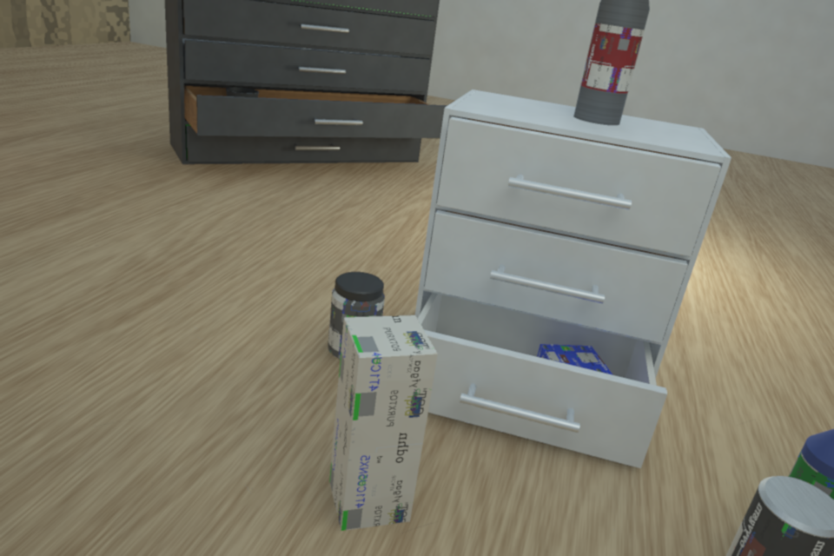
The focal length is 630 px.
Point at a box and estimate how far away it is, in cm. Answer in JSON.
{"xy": [380, 419], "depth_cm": 56.7}
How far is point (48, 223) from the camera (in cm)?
118.3
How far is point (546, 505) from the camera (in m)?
0.684
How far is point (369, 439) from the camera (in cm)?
57.4
